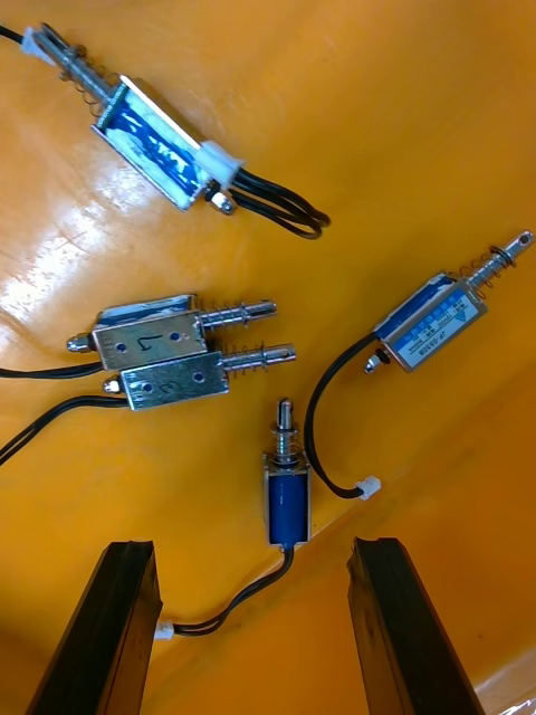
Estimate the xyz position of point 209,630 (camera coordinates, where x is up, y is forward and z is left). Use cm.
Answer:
(-11.0, 16.9, 1.9)

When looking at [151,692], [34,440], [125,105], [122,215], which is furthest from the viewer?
[151,692]

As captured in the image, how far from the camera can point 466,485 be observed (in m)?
0.14

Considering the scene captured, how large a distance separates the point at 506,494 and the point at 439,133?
106 millimetres

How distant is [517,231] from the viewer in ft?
0.44

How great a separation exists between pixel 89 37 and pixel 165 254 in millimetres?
57

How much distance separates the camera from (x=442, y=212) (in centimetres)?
13.1

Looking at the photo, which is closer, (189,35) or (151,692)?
(189,35)

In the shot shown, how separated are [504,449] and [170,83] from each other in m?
0.14

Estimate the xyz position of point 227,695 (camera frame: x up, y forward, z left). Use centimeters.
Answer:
(-11.8, 14.6, 1.0)

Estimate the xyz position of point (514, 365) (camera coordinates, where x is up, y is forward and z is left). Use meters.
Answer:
(-0.007, 0.148, -0.087)

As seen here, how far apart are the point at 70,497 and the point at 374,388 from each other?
0.369ft

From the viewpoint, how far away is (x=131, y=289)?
13.2 centimetres

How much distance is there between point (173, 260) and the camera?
0.13 meters

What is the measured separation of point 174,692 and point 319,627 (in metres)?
0.07

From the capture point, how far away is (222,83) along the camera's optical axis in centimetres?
11.6

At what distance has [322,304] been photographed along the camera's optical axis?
0.451 feet

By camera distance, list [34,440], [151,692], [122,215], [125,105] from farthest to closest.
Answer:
[151,692]
[34,440]
[122,215]
[125,105]

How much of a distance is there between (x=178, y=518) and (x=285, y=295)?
0.09m

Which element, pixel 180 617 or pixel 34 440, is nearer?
pixel 34 440

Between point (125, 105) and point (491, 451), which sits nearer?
point (125, 105)

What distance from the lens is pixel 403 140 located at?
0.12m

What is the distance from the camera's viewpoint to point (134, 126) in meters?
0.11
